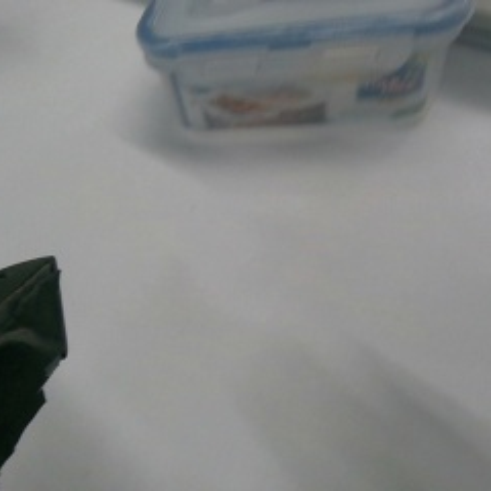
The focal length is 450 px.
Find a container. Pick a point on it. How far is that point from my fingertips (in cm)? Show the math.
Where the fingertips would meet: at (275, 271), depth ≈ 11.2 cm
Container: at (303, 62), depth ≈ 16.3 cm
Ahead = object depth − fingertip depth = 16.3 − 11.2 = 5.1 cm
Right of the fingertips ≈ 1.4 cm
Down from the fingertips ≈ -7.4 cm
Total distance = √(ahead² + right² + down²) = √(5.1² + 1.4² + (-7.4)²) = 9.1 cm
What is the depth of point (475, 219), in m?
0.158
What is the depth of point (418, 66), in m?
0.163
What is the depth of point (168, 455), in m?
0.130
